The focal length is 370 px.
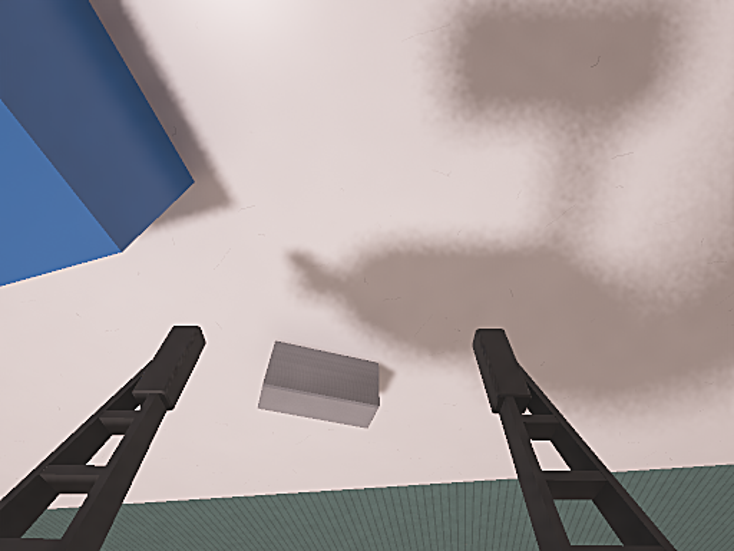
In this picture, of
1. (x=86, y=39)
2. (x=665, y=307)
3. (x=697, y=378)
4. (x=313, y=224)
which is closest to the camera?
(x=86, y=39)

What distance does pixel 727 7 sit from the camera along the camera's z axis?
13.1 cm

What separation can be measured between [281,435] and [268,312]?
12.7cm

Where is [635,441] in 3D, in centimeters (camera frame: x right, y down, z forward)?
(21.0, 13.0, 28.9)

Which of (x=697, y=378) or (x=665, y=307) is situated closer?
(x=665, y=307)

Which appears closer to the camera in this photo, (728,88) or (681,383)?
(728,88)

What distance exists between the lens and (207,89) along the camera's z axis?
0.148 metres

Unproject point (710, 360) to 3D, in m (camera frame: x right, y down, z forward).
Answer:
(0.219, 0.054, 0.236)

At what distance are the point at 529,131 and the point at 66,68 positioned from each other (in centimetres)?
16.7

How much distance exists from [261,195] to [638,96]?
0.164m

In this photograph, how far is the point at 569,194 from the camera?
172 millimetres

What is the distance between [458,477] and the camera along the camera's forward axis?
1.061 ft

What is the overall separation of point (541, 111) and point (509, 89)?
1.7cm

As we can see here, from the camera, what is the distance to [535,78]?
0.144 metres

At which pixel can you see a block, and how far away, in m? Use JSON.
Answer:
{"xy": [320, 385], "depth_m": 0.211}

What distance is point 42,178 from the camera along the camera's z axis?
0.106 metres

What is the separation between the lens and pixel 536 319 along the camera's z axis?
21.7 cm

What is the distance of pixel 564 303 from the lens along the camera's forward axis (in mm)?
210
